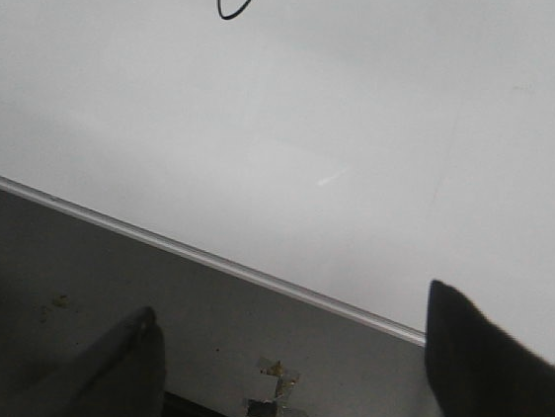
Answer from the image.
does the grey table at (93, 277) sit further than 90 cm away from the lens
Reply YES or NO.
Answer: YES
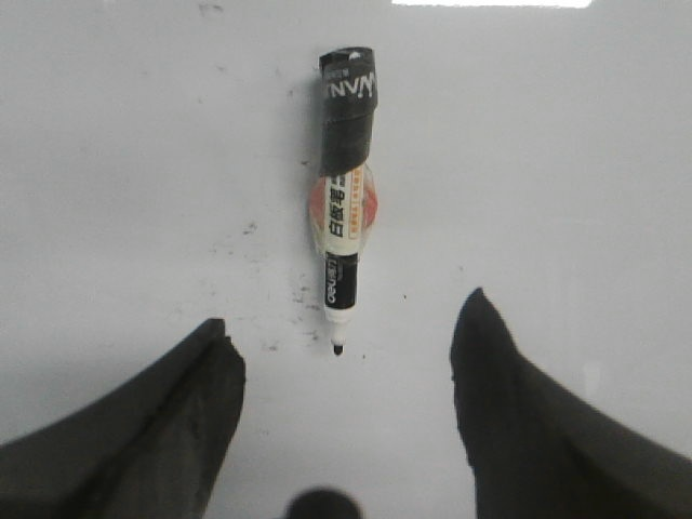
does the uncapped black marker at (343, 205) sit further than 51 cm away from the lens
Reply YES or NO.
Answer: NO
